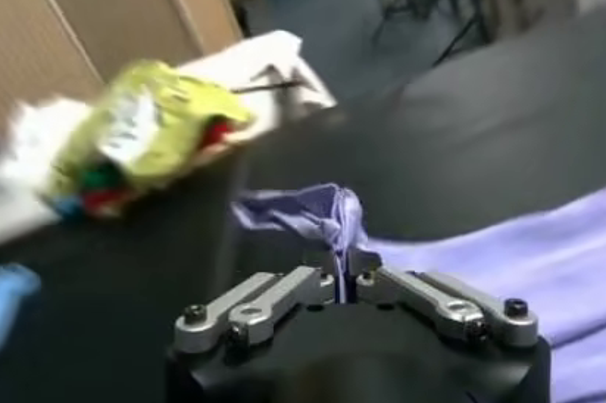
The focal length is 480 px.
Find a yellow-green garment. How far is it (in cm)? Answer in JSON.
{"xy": [159, 106], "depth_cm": 68.3}
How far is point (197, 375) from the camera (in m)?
0.14
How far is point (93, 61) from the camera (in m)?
2.15
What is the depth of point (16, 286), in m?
0.55
